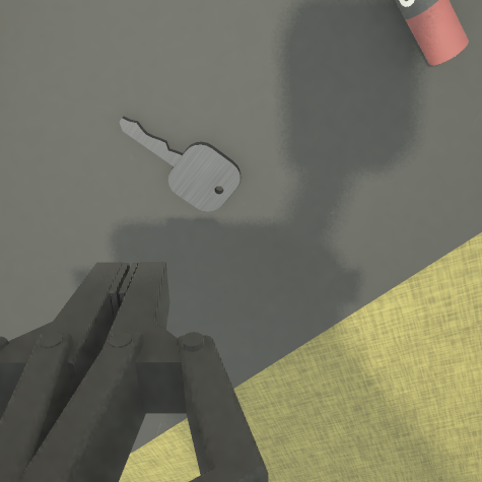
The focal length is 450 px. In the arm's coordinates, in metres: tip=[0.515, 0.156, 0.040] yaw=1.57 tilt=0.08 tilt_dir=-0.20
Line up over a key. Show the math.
Key: pixel (192, 168)
Going straight down, the gripper lands at: (173, 181)
Offset right in the picture ≈ 0.009 m
Offset up in the picture ≈ 0.006 m
Picture right, in the arm's axes = (cos(yaw), sin(yaw)) = (cos(1.57), sin(1.57)) = (0.001, 1.000)
Picture up, in the arm's axes = (-sin(yaw), cos(yaw)) = (-1.000, 0.001)
Move = offset right · picture right + offset up · picture up = 0.009 · (0.001, 1.000) + 0.006 · (-1.000, 0.001) = (-0.006, 0.009) m
Goal = tip + move = (0.515, 0.156) + (-0.006, 0.009) = (0.509, 0.165) m
Distance to move = √((-0.006)² + 0.009²) = 0.011 m
Lined up to begin with (within 0.02 m)? 0.011 < 0.02, so yes
